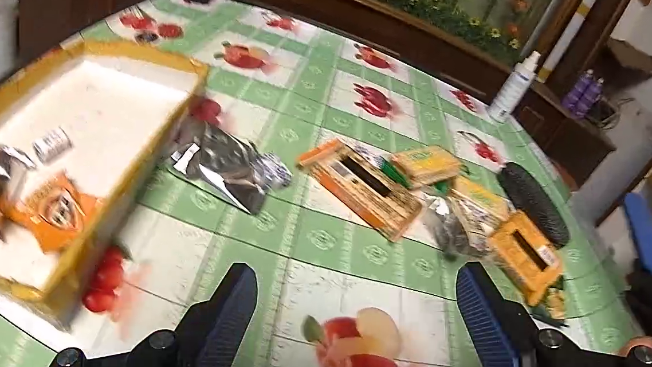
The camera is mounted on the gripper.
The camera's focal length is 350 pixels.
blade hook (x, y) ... no blade hook visible
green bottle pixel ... no green bottle visible
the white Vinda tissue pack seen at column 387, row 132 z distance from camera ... not in the image
smaller yellow box position in the image ... column 425, row 166
white spray bottle in view ... yes
the yellow-rimmed tray seen at column 184, row 69 depth ... 0.335 meters
